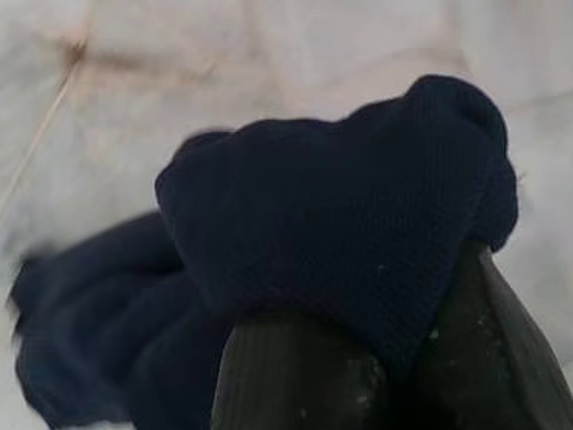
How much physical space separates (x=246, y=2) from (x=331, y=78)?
14.7cm

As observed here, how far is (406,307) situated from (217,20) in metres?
0.724

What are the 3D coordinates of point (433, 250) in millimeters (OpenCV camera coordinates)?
(17, 4, 68)

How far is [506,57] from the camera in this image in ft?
2.543

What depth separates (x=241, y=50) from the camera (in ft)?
2.397

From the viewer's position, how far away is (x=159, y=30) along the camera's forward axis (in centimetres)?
72.2

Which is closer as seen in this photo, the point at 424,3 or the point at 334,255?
the point at 334,255

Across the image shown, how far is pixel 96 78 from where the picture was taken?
701mm

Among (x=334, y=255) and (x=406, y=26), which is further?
(x=406, y=26)

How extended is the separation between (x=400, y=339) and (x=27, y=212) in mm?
669

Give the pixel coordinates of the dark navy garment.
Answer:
(334,213)

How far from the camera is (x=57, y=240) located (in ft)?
2.171

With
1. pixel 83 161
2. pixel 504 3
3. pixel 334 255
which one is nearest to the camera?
pixel 334 255

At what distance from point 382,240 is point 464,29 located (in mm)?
784

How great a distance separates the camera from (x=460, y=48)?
77.0 centimetres

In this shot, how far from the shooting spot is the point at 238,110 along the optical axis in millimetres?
714

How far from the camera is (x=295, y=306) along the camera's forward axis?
0.065m

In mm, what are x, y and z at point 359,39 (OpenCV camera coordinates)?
(94, -226, 756)
